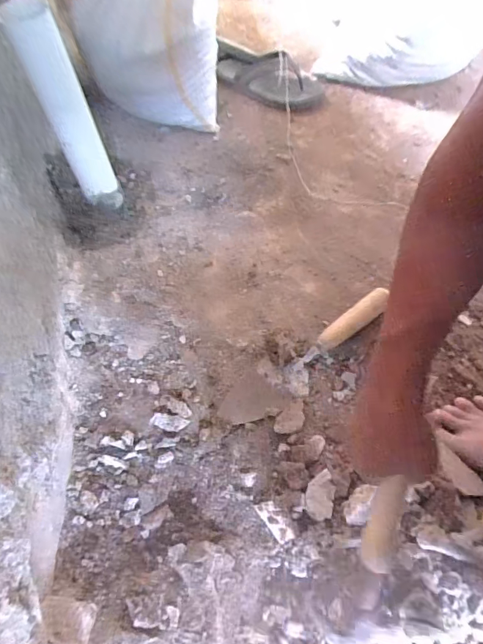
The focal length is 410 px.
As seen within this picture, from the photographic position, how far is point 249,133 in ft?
2.713

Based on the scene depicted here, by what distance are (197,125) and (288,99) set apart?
0.202 m

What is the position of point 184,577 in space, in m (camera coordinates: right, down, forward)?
(-0.060, 0.272, 0.440)

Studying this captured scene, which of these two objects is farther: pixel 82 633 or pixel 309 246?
pixel 309 246

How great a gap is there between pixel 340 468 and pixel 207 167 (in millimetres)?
595

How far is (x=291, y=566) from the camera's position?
0.488 meters

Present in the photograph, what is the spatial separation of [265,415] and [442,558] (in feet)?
0.833

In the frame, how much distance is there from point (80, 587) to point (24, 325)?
0.934 ft

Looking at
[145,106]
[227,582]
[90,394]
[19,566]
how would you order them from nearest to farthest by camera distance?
[19,566], [227,582], [90,394], [145,106]

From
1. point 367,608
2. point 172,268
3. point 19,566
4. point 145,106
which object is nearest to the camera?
point 19,566

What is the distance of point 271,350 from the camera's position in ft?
1.918

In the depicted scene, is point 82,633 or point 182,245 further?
point 182,245

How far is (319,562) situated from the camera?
48.7cm

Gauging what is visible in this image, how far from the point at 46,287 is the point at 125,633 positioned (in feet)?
1.343

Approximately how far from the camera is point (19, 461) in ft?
1.312

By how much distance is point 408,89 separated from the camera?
0.885 metres

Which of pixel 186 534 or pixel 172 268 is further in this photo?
pixel 172 268

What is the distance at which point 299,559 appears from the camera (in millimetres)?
490

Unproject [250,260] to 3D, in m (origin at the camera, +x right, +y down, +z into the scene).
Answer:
(0.016, -0.106, 0.690)

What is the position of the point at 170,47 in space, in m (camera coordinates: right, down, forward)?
(-0.123, -0.478, 0.687)

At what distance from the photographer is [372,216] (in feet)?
2.341

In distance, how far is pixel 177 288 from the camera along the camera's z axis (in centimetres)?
65.2

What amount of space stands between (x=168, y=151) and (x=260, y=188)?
20.3 cm
